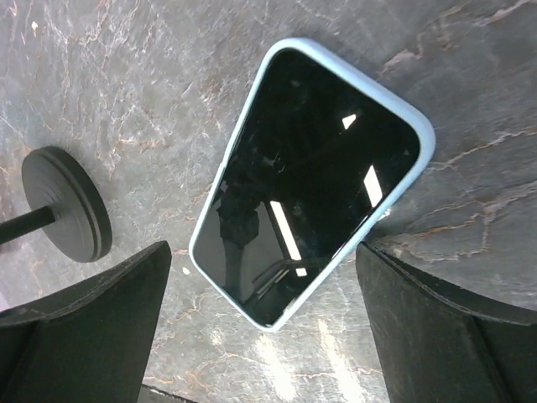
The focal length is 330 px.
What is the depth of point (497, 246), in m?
0.121
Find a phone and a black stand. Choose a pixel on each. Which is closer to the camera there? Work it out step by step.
Phone: pixel (327, 147), depth: about 13.3 cm
Black stand: pixel (65, 203), depth: about 27.0 cm
Compare the depths: 13.3 < 27.0
Closer: phone
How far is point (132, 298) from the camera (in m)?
0.107
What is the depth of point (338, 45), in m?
0.124
